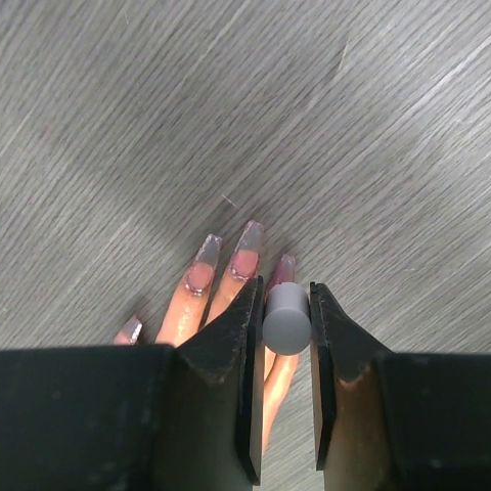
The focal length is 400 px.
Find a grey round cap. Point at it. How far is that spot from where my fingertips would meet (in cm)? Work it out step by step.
Where the fingertips would meet: pixel (290, 293), depth ~ 14.9 cm
Grey round cap: pixel (286, 326), depth ~ 12.5 cm
Forward = object depth - fingertip depth = 12.5 - 14.9 = -2.4 cm
Right of the fingertips ~ -0.1 cm
Down from the fingertips ~ 0.7 cm
Straight-line distance = sqrt(forward**2 + right**2 + down**2) = sqrt((-2.4)**2 + (-0.1)**2 + 0.7**2) = 2.5 cm
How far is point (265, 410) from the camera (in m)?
0.196
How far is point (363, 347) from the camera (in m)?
0.085
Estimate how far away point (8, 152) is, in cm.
15.9
